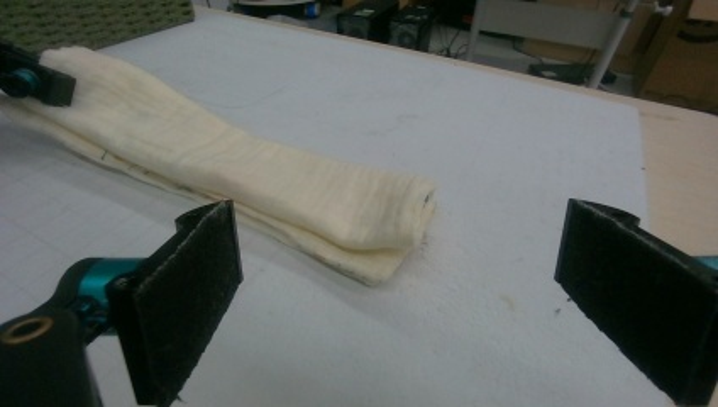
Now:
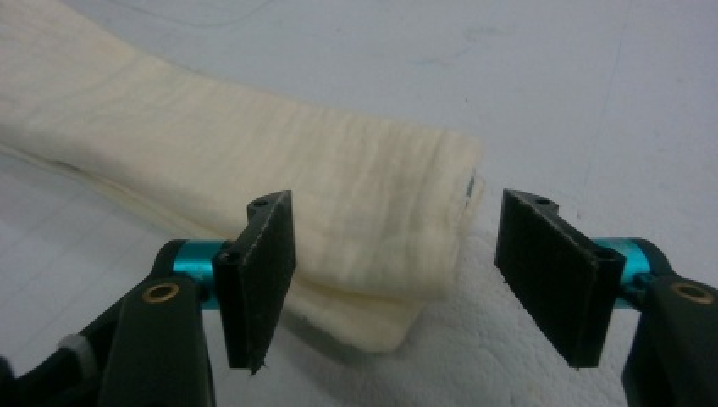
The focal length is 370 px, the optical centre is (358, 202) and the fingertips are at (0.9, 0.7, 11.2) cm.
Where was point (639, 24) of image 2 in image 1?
[503, 115]
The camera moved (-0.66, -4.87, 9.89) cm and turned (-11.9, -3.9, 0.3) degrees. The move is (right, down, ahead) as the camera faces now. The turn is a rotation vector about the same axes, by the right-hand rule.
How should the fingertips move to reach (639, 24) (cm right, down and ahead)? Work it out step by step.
In image 1: (503, 115)
Lens distortion: small
Without the rotation = (503, 115) rotated by (11.9, 3.9, -0.3) degrees = (545, 23)
Parallax in x = 545 - 639 = -94 px
Pixels from centre = 545 - 358 = 187 px
Depth = (focal length · move right - pixels from centre · move ahead) / parallax = (370 · (-0.66) - 187 · 9.89) / (-94) = (-244.2 - 1849.43) / (-94) = -2093.63 / (-94) = 22.3 cm
Right of the camera ≈ 17.2 cm
Down from the camera ≈ -10.8 cm
From the fingertips = (right, down, depth) - fingertips = (17.2, -10.8, 22.3) - (0.9, 0.7, 11.2) = (16.3, -11.5, 11.1) cm
If I closed now, would that point be between the fingertips? no
